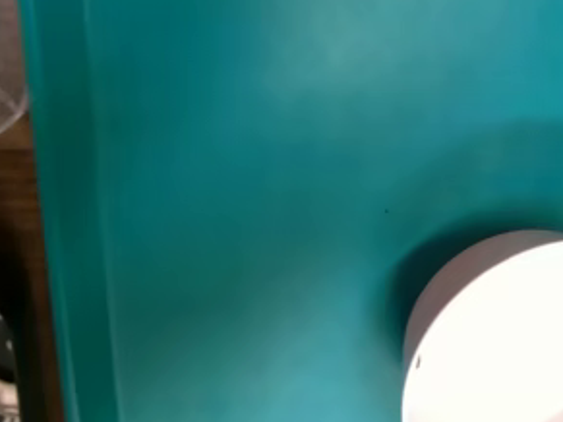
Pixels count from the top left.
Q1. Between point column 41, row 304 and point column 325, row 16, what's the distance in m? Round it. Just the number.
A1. 0.15

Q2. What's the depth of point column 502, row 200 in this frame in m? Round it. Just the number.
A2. 0.24

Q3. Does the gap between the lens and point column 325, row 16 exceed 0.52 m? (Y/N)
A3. N

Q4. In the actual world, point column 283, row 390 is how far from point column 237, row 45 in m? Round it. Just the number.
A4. 0.14

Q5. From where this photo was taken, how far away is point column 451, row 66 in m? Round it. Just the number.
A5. 0.23

